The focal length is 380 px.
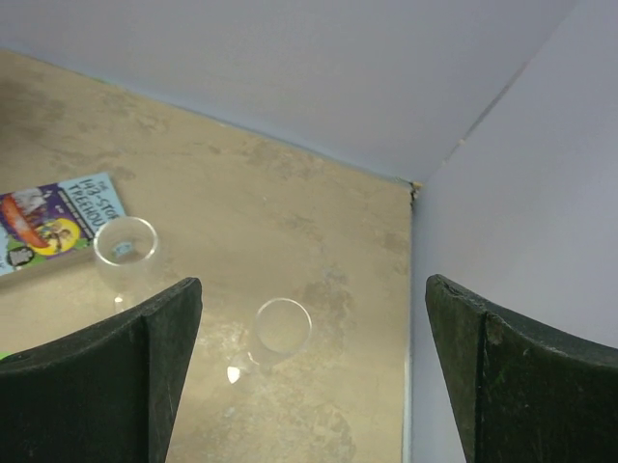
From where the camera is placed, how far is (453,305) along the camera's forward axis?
4.70 inches

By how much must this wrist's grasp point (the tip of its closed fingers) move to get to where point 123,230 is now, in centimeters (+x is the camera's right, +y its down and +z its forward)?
(-20.1, -2.3, 24.6)

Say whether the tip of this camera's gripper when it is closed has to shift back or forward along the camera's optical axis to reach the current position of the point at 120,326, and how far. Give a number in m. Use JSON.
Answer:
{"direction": "back", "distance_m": 0.056}

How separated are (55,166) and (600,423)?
71.9 centimetres

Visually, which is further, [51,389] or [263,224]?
[263,224]

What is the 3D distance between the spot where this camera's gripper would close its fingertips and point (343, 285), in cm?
49.5

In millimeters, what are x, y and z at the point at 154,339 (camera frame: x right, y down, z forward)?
(-45, 29, 105)

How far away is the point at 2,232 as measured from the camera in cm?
50.1

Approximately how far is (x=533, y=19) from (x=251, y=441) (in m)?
0.711

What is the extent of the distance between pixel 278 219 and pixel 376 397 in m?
0.329

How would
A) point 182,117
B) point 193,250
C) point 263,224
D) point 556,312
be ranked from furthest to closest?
1. point 182,117
2. point 263,224
3. point 193,250
4. point 556,312

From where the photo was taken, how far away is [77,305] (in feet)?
1.653

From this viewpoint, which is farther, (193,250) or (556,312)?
(193,250)

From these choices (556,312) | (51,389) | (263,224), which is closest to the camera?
(51,389)

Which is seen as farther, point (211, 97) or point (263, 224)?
point (211, 97)

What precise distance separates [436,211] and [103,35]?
68.5 cm

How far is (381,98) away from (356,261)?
299 millimetres

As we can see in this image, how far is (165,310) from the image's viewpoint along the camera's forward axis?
0.112m

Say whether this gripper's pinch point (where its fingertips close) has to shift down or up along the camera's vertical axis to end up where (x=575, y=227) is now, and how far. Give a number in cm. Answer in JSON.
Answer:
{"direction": "up", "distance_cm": 2.6}

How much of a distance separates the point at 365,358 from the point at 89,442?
0.543 meters

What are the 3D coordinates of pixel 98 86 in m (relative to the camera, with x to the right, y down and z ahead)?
(-0.407, -0.282, 0.702)

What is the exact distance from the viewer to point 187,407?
1.578ft

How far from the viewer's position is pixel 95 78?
0.709 m

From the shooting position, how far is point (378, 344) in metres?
0.602

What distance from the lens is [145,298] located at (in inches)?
21.08

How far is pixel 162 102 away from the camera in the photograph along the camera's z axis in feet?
2.384

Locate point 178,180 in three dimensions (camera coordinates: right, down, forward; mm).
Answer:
(-235, -96, 648)
